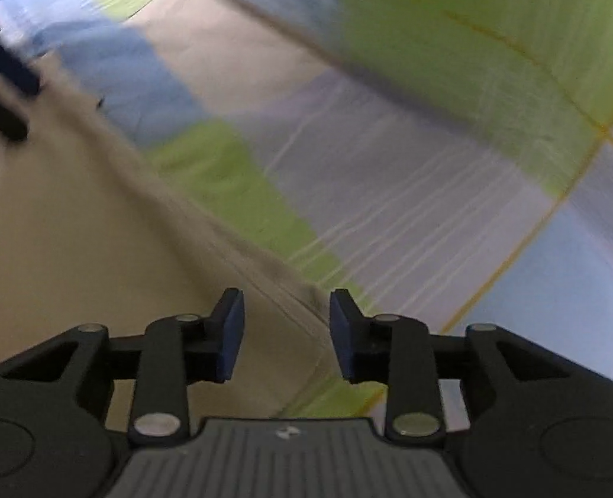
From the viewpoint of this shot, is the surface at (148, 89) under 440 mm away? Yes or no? yes
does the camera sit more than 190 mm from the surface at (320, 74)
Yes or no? yes
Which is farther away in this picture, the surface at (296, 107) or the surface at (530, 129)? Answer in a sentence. Of the surface at (296, 107) and the surface at (530, 129), the one with the larger depth is the surface at (296, 107).
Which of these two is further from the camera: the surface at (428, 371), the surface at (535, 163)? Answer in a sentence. Between the surface at (535, 163) and the surface at (428, 371), the one that lies farther from the camera is the surface at (535, 163).
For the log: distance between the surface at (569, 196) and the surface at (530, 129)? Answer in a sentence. Taking depth into account, the surface at (569, 196) and the surface at (530, 129) are 42 mm apart.
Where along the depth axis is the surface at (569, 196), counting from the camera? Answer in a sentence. The surface at (569, 196) lies at roughly 195 mm from the camera.
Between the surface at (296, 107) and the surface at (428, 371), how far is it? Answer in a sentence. Measured point to point, the surface at (428, 371) and the surface at (296, 107) are 185 mm apart.
